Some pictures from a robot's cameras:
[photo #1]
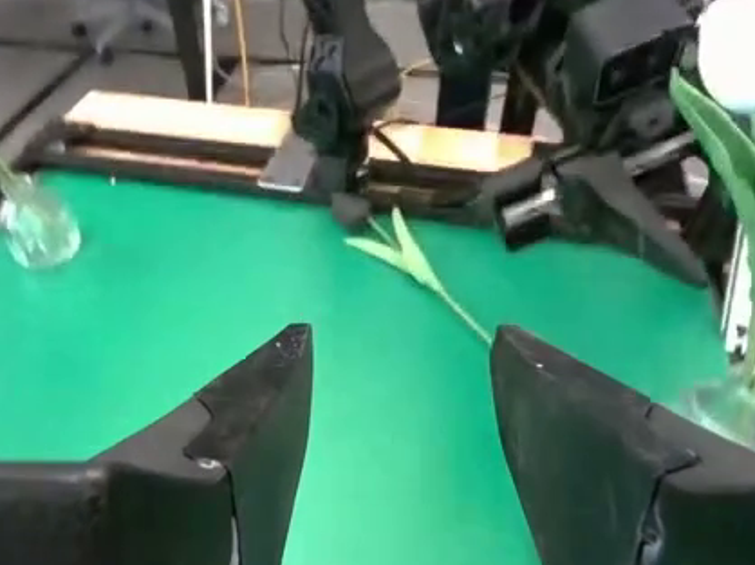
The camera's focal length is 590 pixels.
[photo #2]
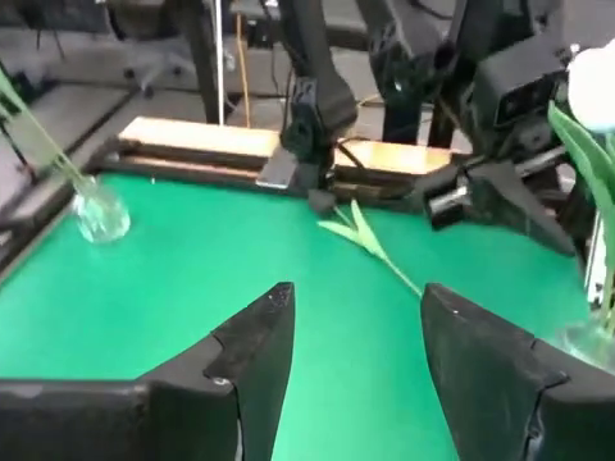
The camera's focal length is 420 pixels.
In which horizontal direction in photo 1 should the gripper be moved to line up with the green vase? right
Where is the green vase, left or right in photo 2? right
